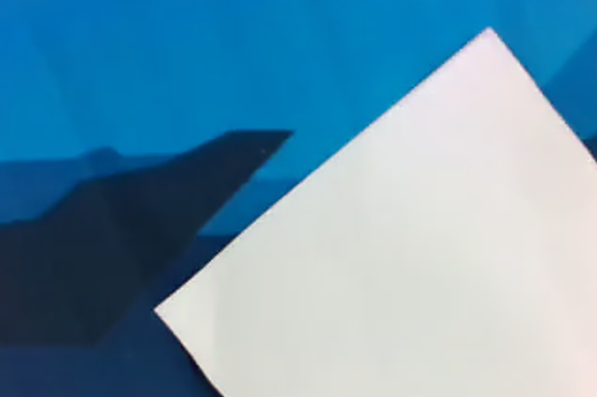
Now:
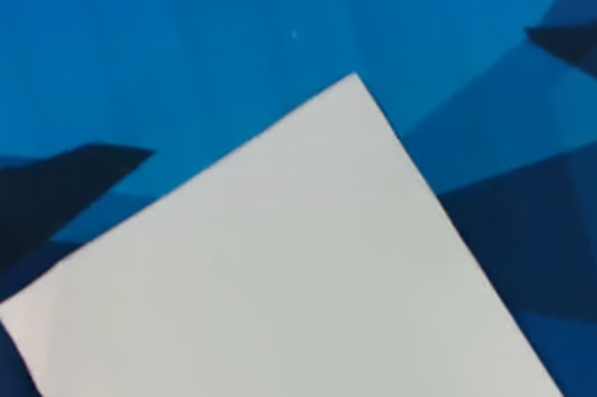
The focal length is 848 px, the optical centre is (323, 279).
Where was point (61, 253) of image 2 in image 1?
[211, 244]
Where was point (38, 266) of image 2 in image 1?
[190, 260]
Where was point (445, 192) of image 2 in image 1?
[590, 136]
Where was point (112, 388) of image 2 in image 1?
[277, 369]
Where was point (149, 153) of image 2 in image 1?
[289, 134]
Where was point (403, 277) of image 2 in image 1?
[555, 225]
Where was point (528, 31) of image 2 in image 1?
out of view
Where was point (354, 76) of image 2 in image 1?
[489, 31]
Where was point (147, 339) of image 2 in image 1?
[307, 318]
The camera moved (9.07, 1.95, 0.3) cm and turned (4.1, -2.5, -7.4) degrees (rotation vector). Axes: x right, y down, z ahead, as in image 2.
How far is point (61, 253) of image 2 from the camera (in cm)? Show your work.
Same point in image 1: (211, 244)
Lens distortion: small
With the camera's turn undone = (211, 244) rotated by (-4.1, 2.5, 7.4) degrees = (250, 293)
Shift in x = 250 - 61 = 189 px
Pixels from centre = 250 - 323 = -73 px
Depth = (focal length * move right - pixels from centre * move ahead) / shift = (848 * 9.07 - (-73) * 0.3) / 189 = (7691.36 - (-21.9)) / 189 = 7713.26 / 189 = 40.8 cm
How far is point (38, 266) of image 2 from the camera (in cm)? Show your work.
Same point in image 1: (190, 260)
Lens distortion: small
With the camera's turn undone = (190, 260) rotated by (-4.1, 2.5, 7.4) degrees = (227, 306)
Shift in x = 227 - 38 = 189 px
Pixels from centre = 227 - 323 = -96 px
Depth = (focal length * move right - pixels from centre * move ahead) / shift = (848 * 9.07 - (-96) * 0.3) / 189 = (7691.36 - (-28.8)) / 189 = 7720.16 / 189 = 40.8 cm
